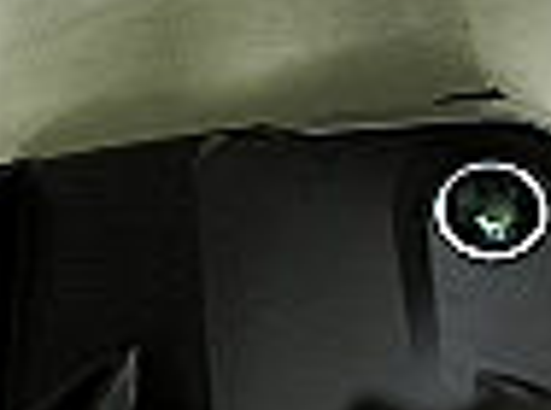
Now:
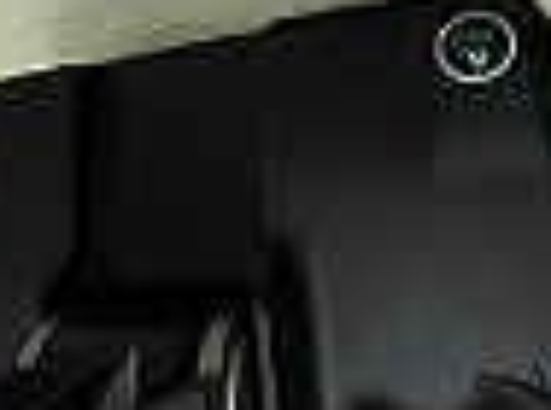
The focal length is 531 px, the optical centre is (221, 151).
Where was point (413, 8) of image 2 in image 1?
[405, 138]
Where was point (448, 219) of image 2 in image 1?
out of view
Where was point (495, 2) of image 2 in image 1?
[515, 146]
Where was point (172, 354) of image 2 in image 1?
out of view
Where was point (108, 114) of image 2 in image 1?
[28, 234]
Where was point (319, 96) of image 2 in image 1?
[280, 256]
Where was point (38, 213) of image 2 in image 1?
out of view
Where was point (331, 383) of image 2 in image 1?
out of view
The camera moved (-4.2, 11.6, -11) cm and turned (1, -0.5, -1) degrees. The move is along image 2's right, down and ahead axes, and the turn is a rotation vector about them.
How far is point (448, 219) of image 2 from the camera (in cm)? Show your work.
Match in image 1: out of view, so can't triangulate
Depth ≈ 39.5 cm
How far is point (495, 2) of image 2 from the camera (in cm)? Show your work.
Match in image 1: (515, 146)
Lens distortion: small
Corrected for the turn = (515, 146) rotated by (-1, 0.5, 1) degrees = (521, 160)
Shift in y = 160 - 2 = 158 px
Pixels from centre = 160 - 151 = 9 px
Depth = (focal length * move down - pixels from centre * move ahead) / shift = (531 * 11.6 - 9 * (-11)) / 158 = (6159.6 - (-99)) / 158 = 6258.6 / 158 = 39.6 cm
